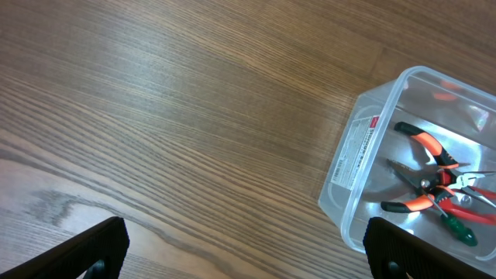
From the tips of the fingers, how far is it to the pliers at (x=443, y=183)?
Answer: 13.3 inches in a straight line.
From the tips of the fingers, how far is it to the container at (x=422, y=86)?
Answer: 10.4 inches in a straight line.
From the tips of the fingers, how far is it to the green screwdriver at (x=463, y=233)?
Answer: 14.8 inches in a straight line.
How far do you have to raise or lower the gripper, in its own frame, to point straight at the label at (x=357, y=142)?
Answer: Move the gripper 1.8 inches down.
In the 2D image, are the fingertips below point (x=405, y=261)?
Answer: No.
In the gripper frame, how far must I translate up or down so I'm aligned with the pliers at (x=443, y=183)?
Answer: It's 4.6 inches down in the gripper's frame.
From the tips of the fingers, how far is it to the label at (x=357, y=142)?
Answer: 8.3 inches in a straight line.
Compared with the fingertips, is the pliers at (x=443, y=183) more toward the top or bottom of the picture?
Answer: The pliers at (x=443, y=183) is nearer the top of the picture than the fingertips.
